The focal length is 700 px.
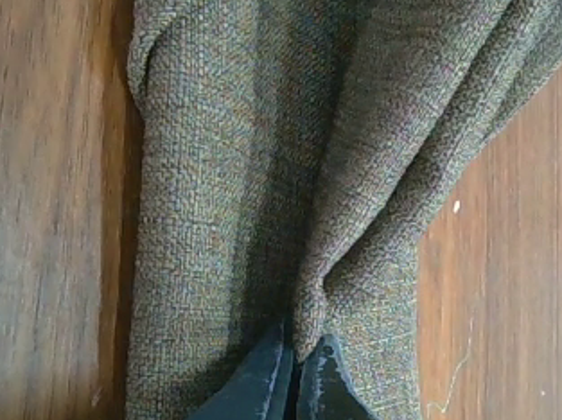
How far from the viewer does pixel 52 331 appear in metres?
0.116

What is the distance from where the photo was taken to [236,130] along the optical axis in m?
0.137

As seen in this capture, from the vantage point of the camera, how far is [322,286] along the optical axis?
0.133 meters

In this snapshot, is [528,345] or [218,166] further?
[528,345]

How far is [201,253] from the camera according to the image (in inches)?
5.04

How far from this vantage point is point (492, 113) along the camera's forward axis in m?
0.132

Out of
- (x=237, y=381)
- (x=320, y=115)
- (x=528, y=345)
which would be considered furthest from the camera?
(x=528, y=345)

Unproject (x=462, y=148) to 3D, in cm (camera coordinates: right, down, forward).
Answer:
(3.4, -1.2, 13.1)

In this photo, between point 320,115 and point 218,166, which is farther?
point 320,115

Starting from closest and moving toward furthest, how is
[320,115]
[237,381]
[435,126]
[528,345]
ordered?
[237,381] < [435,126] < [320,115] < [528,345]

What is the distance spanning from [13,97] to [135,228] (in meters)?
0.031

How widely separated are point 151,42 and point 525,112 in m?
0.212

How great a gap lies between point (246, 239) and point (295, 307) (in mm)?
17

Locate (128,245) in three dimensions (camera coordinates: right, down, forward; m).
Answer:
(-0.027, 0.006, 0.129)

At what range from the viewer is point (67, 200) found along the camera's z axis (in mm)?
120

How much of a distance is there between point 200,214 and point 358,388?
6.0 centimetres

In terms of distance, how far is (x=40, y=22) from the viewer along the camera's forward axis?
11.8cm

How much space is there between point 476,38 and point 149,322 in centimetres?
7.7

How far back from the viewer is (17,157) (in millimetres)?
113

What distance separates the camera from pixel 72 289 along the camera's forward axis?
0.392 feet

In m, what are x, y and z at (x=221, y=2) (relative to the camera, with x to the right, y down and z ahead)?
(-0.011, -0.039, 0.134)

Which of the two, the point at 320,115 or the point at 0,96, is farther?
the point at 320,115
